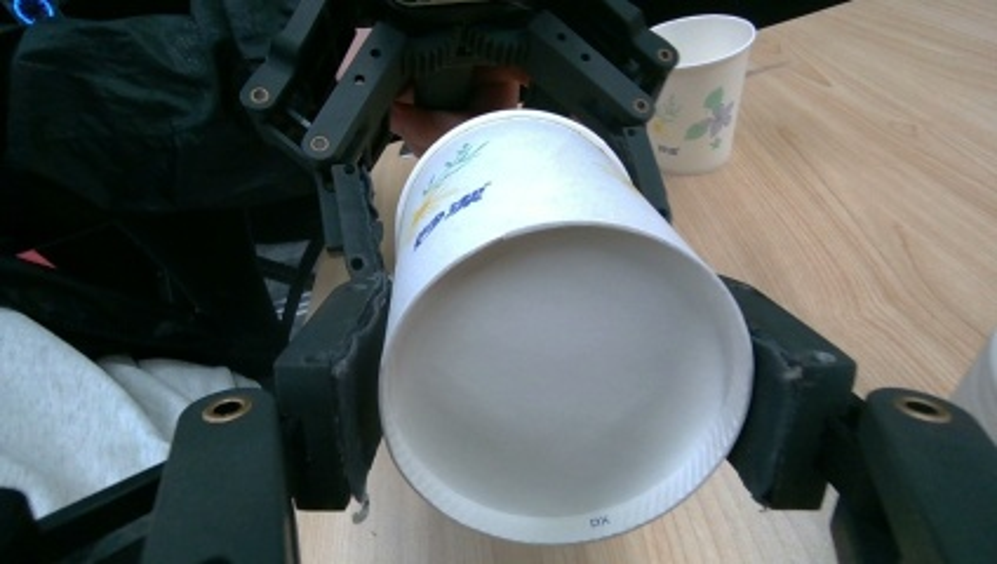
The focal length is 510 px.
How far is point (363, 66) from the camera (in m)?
0.154
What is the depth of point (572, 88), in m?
0.165
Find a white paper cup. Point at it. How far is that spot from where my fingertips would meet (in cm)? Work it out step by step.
Where the fingertips would meet: at (538, 311), depth ≈ 11.2 cm
White paper cup: at (565, 363), depth ≈ 7.3 cm
Ahead = object depth - fingertip depth = 7.3 - 11.2 = -3.9 cm
Right of the fingertips ≈ 0.1 cm
Down from the fingertips ≈ 0.5 cm
Total distance = sqrt(ahead^2 + right^2 + down^2) = sqrt((-3.9)^2 + 0.1^2 + 0.5^2) = 3.9 cm
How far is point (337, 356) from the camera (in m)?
0.069
